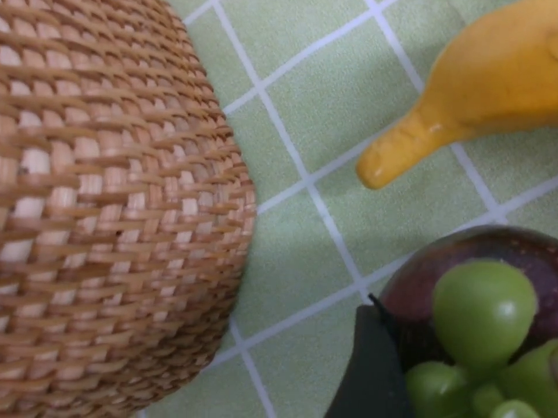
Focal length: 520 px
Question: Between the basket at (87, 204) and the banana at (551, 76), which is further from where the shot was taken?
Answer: banana

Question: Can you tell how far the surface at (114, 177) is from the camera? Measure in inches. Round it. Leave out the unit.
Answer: 4

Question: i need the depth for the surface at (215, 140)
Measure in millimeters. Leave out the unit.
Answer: 154

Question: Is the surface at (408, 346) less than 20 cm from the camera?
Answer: Yes.

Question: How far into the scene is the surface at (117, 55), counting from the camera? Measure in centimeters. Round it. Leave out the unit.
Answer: 12

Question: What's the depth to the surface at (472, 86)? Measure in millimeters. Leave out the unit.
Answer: 132

